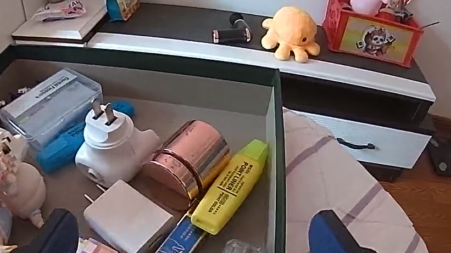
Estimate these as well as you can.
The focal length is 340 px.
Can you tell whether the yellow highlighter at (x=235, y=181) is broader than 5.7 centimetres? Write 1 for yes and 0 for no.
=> 0
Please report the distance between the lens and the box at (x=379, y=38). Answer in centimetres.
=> Maybe 99.3 centimetres.
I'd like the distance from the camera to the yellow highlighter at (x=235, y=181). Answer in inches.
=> 9.4 inches from the camera.
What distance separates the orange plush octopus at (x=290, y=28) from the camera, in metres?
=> Estimated at 0.973 metres.
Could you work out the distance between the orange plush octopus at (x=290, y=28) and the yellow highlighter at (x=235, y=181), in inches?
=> About 33.6 inches.
